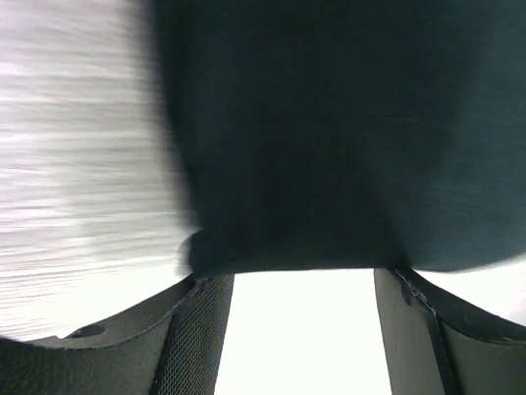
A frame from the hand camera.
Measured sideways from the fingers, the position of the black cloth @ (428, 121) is 41 mm to the right.
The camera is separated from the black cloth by 127 mm.
